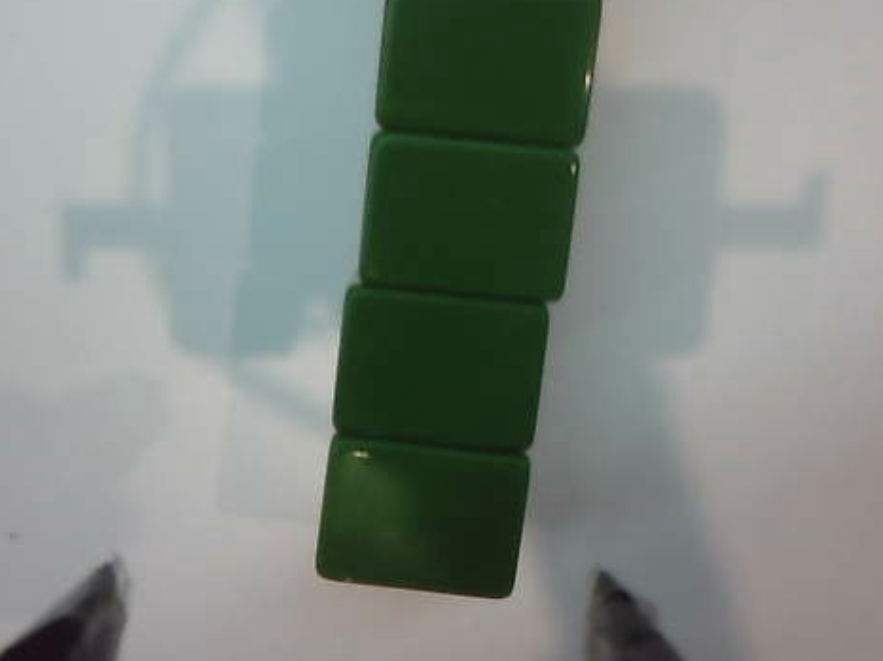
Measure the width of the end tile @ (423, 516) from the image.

About 4.3cm.

